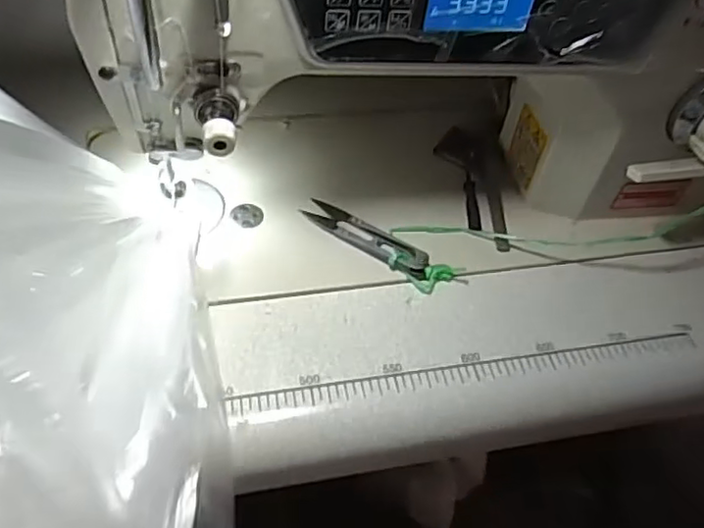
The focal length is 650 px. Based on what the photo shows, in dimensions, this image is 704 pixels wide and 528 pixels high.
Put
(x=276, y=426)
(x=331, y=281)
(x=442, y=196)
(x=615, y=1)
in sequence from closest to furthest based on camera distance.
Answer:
(x=615, y=1), (x=276, y=426), (x=331, y=281), (x=442, y=196)

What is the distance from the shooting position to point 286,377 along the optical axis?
0.383 m

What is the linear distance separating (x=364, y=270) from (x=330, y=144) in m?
0.125

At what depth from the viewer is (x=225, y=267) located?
428mm

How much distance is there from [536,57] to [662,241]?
0.194 m

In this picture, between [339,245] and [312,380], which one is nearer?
[312,380]

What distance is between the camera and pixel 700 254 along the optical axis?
0.461 m

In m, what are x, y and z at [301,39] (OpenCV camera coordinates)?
(-0.025, -0.113, 0.322)

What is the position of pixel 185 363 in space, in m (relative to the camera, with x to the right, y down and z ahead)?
(-0.089, 0.053, 0.350)

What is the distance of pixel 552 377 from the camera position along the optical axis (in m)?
0.399

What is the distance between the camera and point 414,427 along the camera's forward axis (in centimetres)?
38.1

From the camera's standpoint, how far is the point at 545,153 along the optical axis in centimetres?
44.8

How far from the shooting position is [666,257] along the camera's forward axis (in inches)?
17.99

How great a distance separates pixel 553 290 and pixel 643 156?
107mm

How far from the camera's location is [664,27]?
35.0 cm

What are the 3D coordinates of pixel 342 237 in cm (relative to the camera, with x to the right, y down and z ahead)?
(-0.6, -1.8, 45.0)

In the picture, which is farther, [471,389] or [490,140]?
[490,140]

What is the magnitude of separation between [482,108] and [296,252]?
208mm

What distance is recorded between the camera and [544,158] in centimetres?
45.1

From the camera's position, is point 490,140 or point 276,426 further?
point 490,140

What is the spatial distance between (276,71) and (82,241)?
14.1 centimetres

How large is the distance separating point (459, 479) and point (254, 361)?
0.829 ft

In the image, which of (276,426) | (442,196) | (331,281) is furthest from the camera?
(442,196)
